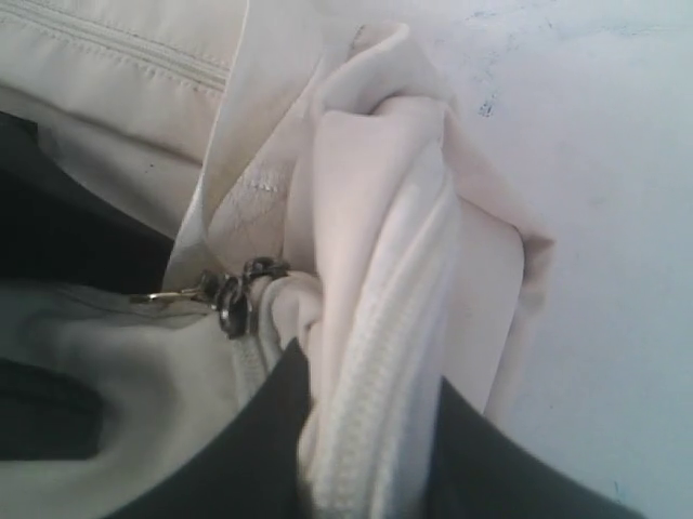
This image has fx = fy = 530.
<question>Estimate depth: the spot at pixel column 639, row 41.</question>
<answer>approximately 29.0 cm</answer>
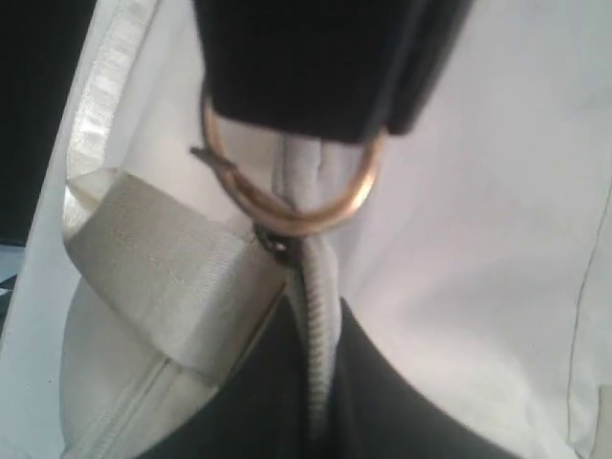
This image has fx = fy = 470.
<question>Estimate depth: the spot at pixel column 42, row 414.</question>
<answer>approximately 28.0 cm</answer>
